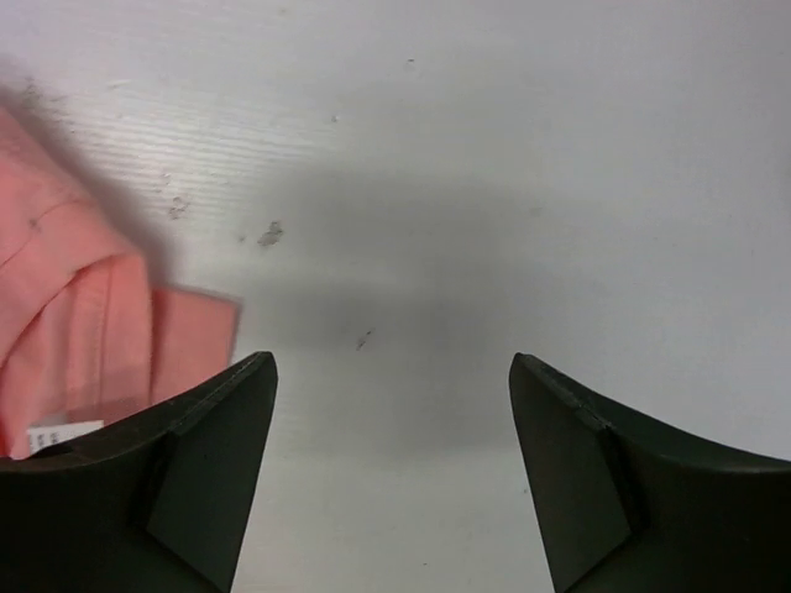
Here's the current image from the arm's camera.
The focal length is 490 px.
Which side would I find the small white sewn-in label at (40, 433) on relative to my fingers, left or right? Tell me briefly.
I'd say left.
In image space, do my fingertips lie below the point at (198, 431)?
No.
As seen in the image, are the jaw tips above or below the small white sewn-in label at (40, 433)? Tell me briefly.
In the image, the jaw tips are above the small white sewn-in label at (40, 433).
